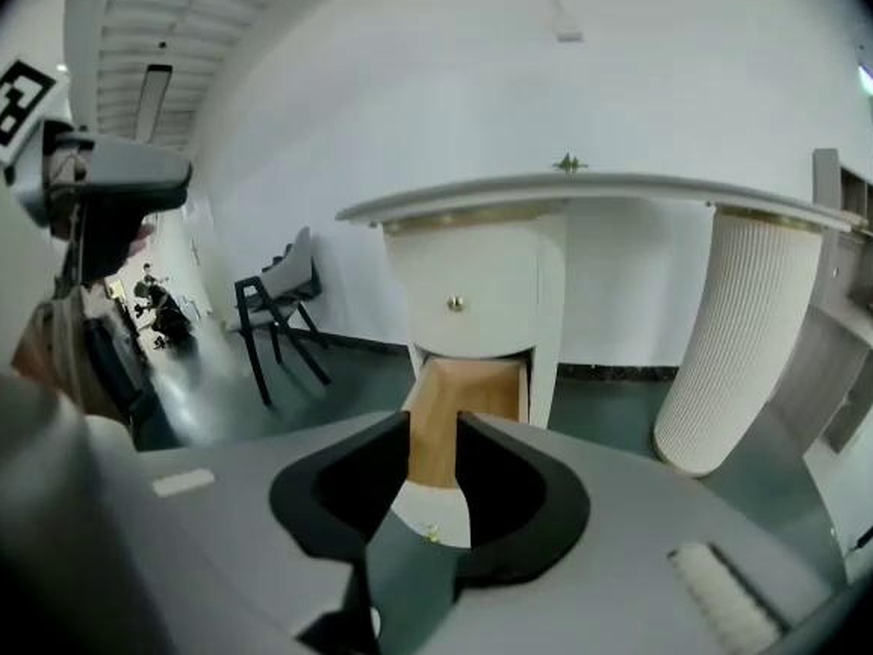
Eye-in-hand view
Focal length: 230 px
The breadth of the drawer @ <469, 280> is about 22.5 cm.
